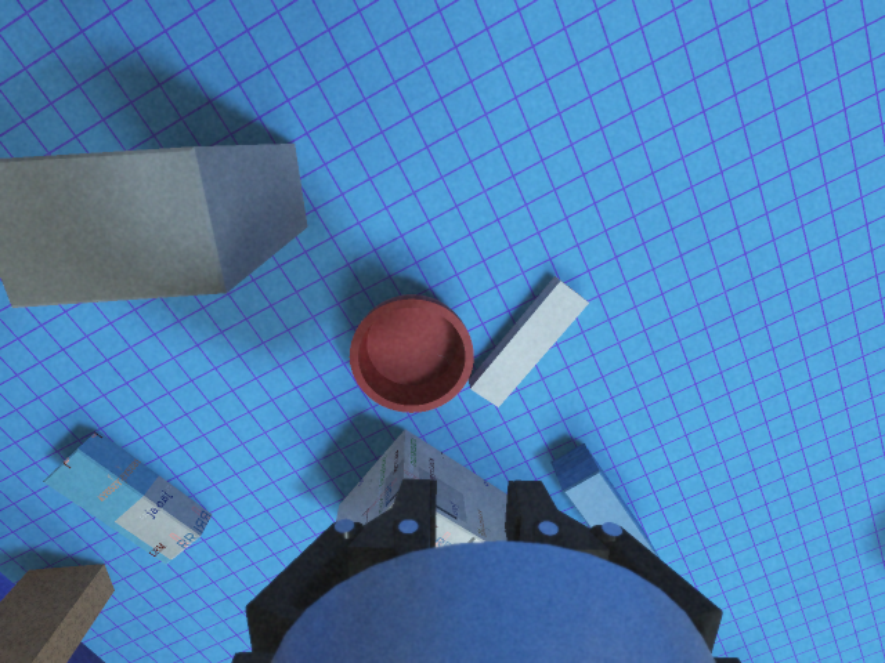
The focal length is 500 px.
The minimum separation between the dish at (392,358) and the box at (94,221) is 0.041 m.
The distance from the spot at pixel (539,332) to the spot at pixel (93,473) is 0.211 m.
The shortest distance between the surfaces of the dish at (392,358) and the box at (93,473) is 0.115 m.
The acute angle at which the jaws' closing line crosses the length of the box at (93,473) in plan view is 48 deg.
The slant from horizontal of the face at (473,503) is 90 deg.
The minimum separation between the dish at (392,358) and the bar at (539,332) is 0.008 m.
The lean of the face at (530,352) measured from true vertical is 90 deg.
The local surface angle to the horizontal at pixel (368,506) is 90 deg.
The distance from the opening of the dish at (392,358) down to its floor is 0.015 m.
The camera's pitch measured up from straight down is 21 deg.
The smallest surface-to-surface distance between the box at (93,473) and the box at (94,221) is 0.108 m.
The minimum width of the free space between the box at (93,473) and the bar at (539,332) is 0.150 m.
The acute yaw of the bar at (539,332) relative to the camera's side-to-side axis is 53 deg.
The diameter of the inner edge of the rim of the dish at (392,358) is 0.045 m.
